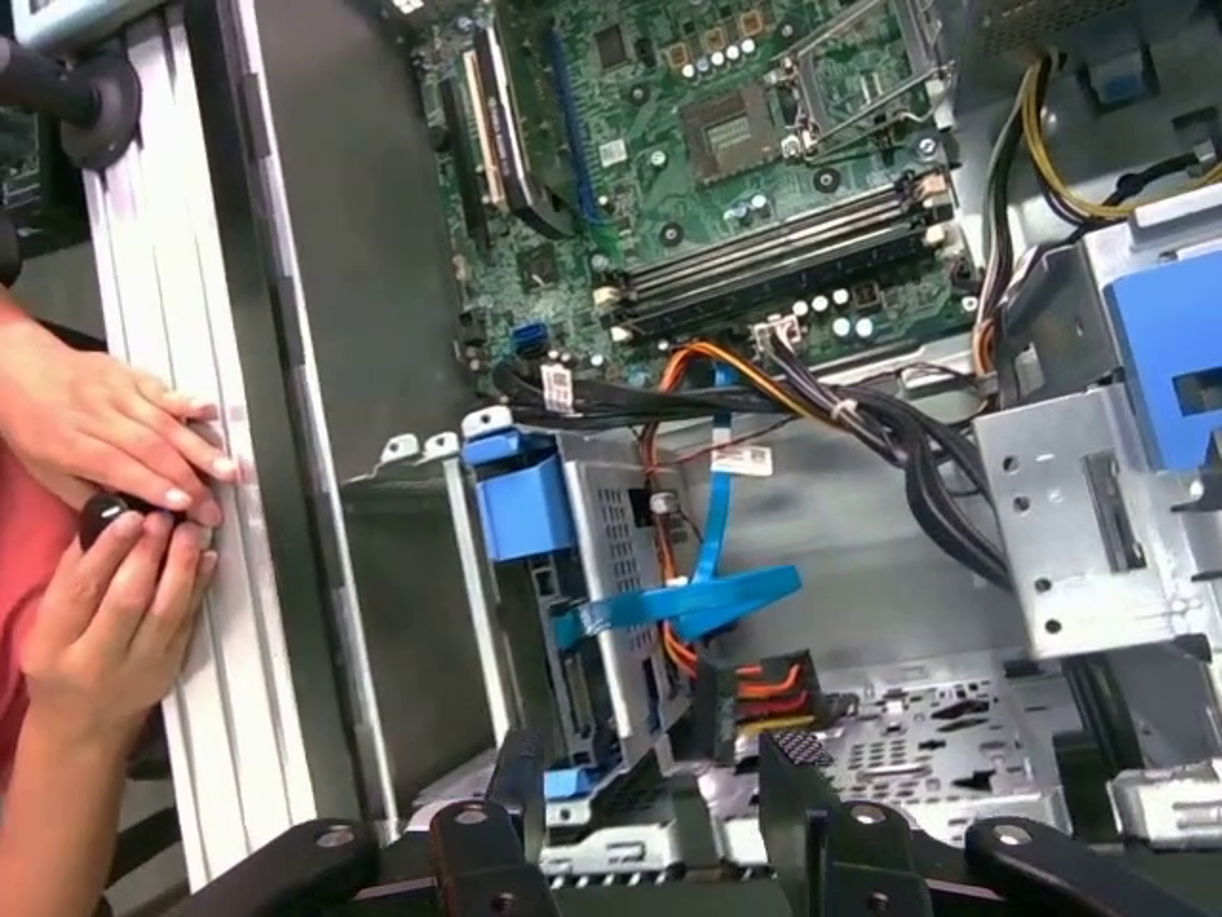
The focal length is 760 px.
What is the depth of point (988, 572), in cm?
22.0
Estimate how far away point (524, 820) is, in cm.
11.9
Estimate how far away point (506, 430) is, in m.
0.245
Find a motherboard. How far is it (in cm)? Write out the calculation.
Location: (669, 172)
Opposite edges: (445, 207), (944, 148)
Apparent size = sqrt((944 - 445)^2 + (207 - 148)^2) = 502 px
Physical size ≈ 25.3 cm
Depth = focal length * physical size / apparent size = 760 * 25.3 / 502 = 38.3 cm
